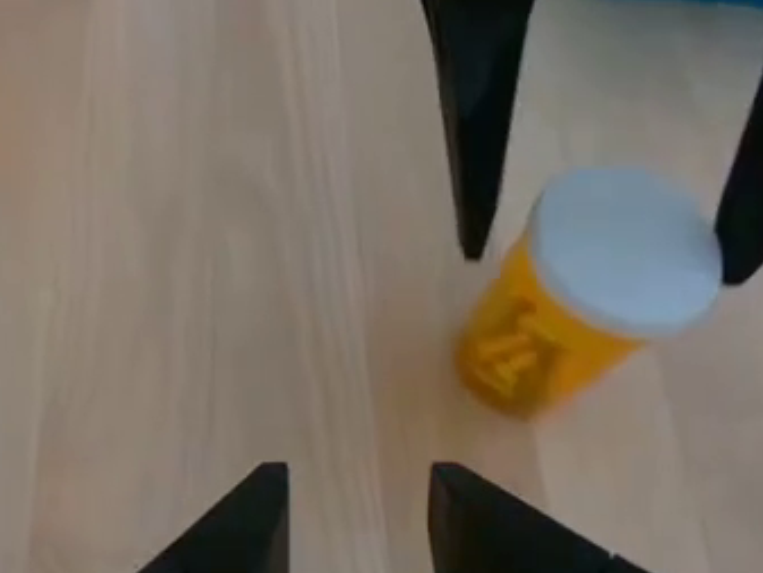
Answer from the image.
The white cap at pixel 623,238 has a width of four centimetres.
In camera coordinates, the white cap at pixel 623,238 has a depth of seventeen centimetres.
